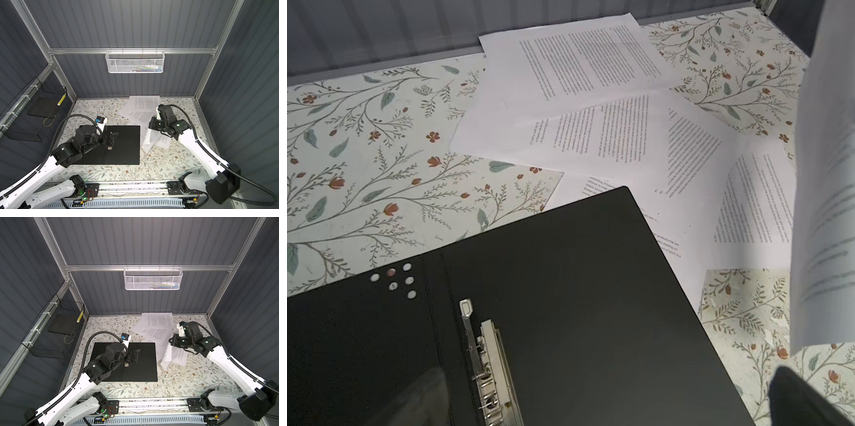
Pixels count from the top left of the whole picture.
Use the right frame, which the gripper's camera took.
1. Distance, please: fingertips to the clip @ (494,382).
about 23.6 cm
